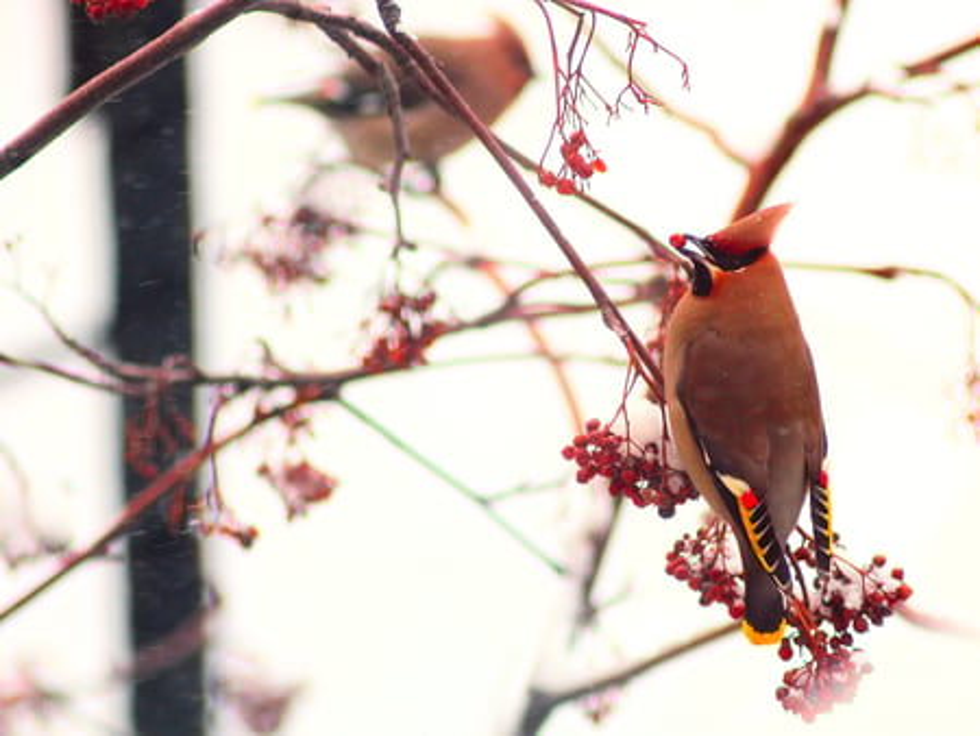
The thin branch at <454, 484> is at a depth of 102.6 centimetres.
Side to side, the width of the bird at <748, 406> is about 6.1 centimetres.
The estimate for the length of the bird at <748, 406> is 17.1 centimetres.
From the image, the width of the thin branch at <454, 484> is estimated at 0.5 centimetres.
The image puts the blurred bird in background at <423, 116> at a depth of 120.7 centimetres.
